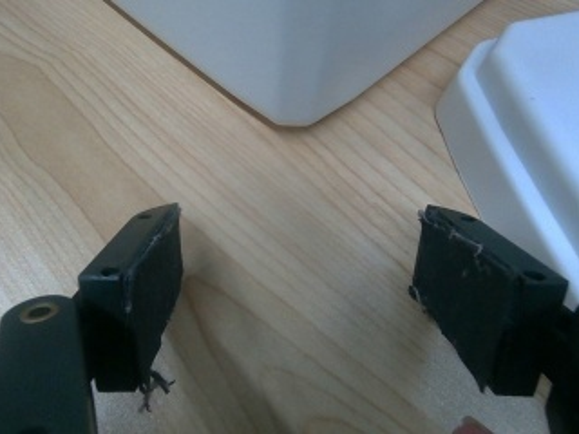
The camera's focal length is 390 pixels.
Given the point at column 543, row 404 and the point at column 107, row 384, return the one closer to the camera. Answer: the point at column 107, row 384
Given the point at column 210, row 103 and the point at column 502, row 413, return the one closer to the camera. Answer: the point at column 502, row 413
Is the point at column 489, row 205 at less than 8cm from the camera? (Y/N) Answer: N
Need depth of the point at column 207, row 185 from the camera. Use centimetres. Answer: 12.1cm
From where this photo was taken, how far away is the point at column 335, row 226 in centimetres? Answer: 11.6cm
